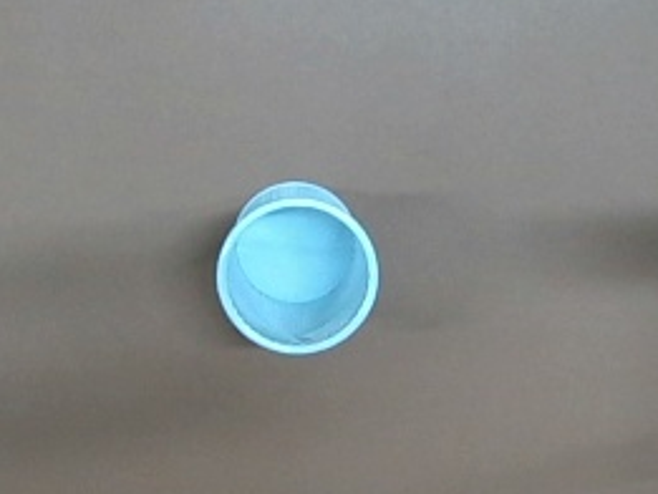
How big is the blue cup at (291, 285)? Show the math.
Physical size ≈ 9.4 cm
Edge pixels: (256, 344), (342, 202)
Size in pixels = √((342 - 256)² + (344 - 202)²) = 166 px
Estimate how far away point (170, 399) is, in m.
0.655
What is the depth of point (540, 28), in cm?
62.6
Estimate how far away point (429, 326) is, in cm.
65.4
